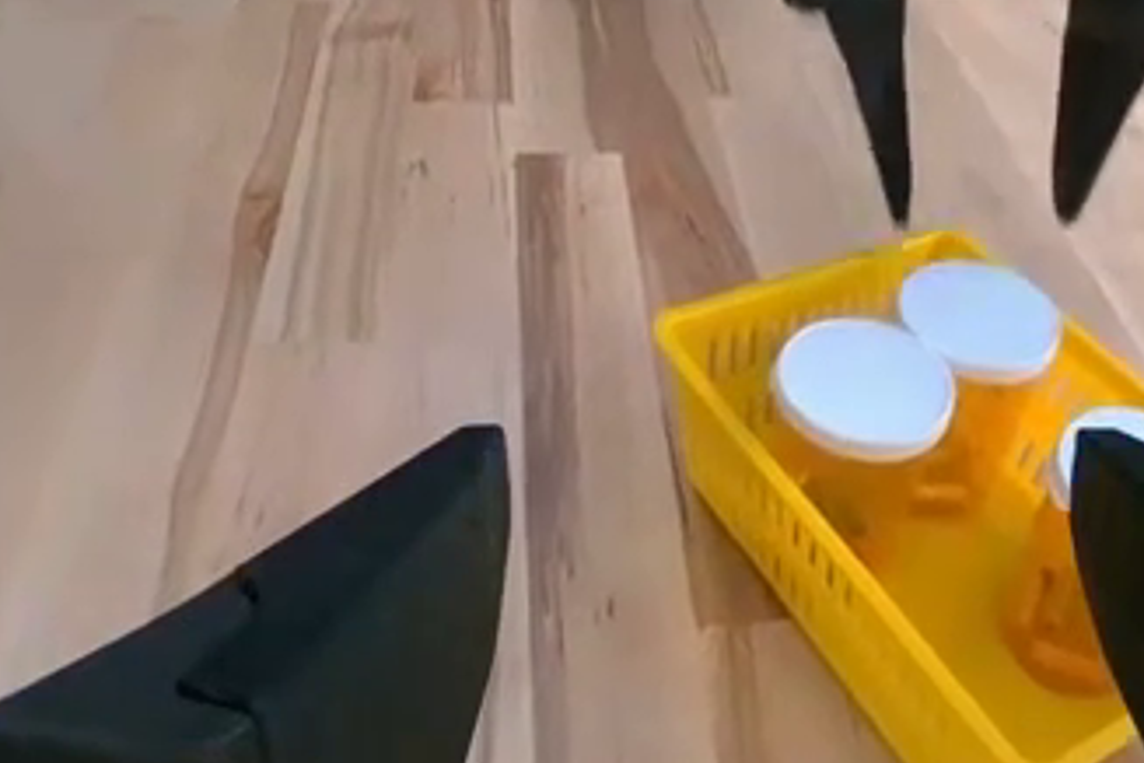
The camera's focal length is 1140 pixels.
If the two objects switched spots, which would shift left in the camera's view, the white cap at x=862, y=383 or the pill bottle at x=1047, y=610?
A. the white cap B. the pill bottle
B
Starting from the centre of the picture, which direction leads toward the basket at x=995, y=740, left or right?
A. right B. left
A
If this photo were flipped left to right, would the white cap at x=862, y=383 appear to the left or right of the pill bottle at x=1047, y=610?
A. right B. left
A
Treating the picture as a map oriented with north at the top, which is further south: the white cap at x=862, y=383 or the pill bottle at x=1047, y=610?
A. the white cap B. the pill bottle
B
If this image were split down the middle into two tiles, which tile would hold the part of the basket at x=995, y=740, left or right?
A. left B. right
B
